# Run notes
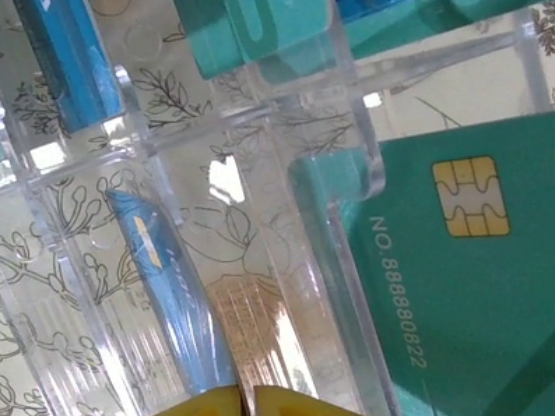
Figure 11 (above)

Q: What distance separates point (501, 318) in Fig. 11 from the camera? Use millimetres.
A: Looks like 77mm.
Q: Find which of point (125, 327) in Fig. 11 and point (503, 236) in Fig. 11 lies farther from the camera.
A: That would be point (125, 327) in Fig. 11.
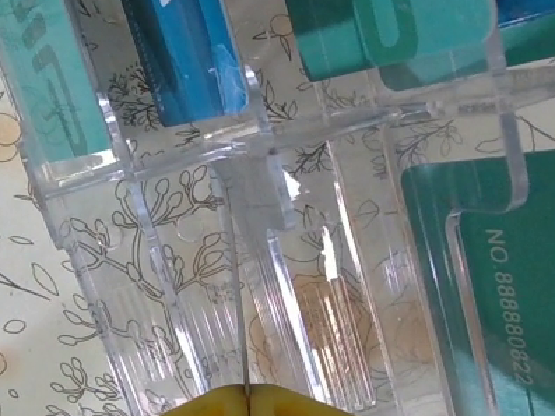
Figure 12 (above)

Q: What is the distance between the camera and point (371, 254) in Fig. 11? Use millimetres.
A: 89mm or so.
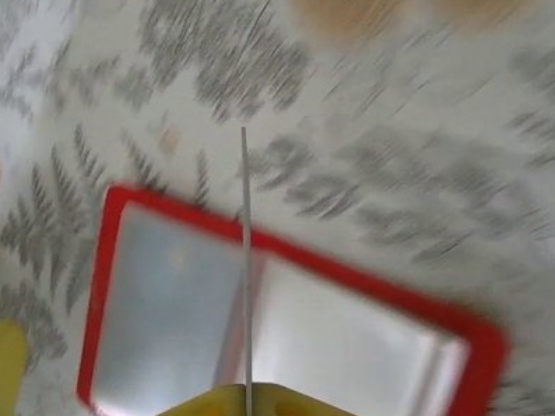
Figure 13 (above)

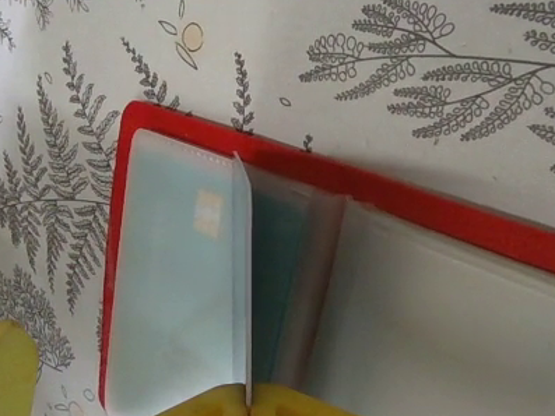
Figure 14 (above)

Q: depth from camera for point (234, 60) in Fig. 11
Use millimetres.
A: It's roughly 85mm from the lens.
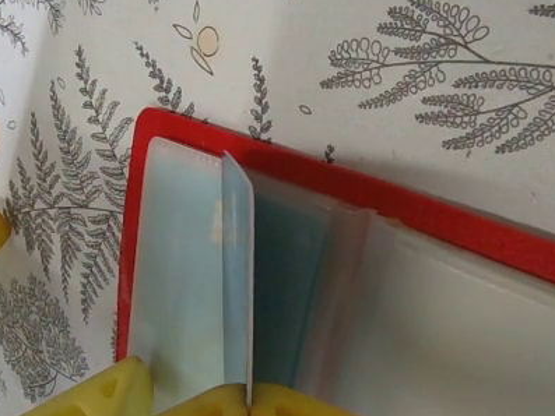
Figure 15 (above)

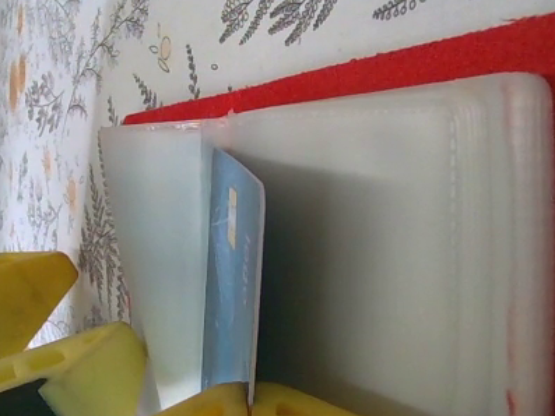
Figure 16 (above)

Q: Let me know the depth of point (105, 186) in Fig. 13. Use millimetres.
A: That's 243mm.
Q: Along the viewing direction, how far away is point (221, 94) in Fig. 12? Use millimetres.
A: Roughly 87mm.
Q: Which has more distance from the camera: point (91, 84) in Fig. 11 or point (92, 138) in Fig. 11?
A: Probably point (92, 138) in Fig. 11.
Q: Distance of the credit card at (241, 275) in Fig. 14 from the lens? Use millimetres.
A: The camera is 126mm from the credit card at (241, 275) in Fig. 14.
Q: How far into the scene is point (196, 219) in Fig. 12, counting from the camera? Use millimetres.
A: Depth: 157mm.
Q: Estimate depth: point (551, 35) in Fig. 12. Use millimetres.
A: Maybe 70mm.
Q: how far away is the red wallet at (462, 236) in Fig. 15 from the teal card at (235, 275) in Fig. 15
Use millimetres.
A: Roughly 50mm in a straight line.
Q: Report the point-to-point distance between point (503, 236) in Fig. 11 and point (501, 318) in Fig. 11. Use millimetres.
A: Just about 13mm.
